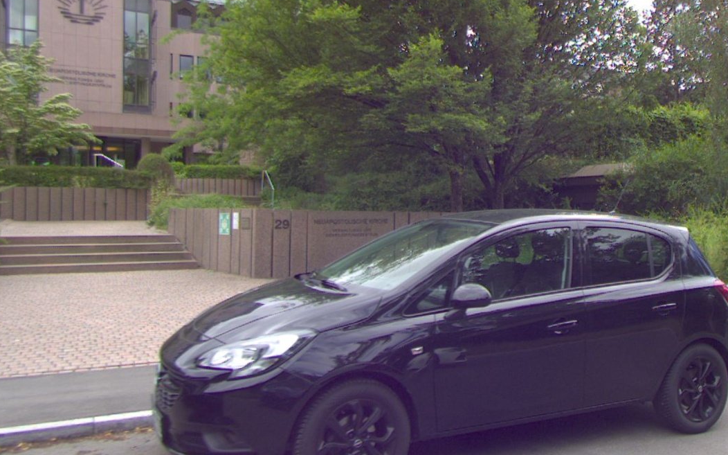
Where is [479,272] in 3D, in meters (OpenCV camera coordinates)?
(0.89, 0.33, 5.14)

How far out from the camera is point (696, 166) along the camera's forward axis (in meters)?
18.8

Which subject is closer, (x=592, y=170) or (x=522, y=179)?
(x=592, y=170)

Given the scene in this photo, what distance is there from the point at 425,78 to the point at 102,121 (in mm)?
33748

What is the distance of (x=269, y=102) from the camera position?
1358cm

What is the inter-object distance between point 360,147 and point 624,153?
11.9 m

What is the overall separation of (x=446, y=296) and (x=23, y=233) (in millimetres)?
12776

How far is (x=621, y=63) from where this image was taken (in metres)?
18.2

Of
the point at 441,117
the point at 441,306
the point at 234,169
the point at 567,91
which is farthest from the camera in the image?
the point at 234,169

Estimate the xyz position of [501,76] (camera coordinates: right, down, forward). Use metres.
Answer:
(3.07, -3.24, 14.84)

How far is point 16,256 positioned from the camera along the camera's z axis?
13.7 m

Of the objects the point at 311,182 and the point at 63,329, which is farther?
the point at 311,182

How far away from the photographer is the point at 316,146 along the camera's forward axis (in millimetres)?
15829

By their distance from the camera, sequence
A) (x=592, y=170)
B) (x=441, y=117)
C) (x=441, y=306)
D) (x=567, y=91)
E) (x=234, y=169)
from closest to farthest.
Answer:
(x=441, y=306)
(x=441, y=117)
(x=567, y=91)
(x=592, y=170)
(x=234, y=169)

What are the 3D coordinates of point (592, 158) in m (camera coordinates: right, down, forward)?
(7.99, -2.30, 22.82)

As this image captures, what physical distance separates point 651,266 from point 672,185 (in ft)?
45.8

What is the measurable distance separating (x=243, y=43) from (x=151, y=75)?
35.0 meters

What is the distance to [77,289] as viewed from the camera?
34.0 ft

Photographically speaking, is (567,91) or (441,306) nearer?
(441,306)

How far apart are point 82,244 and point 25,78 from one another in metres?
8.24

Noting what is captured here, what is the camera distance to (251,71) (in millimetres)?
14161

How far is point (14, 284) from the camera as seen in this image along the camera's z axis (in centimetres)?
1098

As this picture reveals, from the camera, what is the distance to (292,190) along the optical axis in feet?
80.0
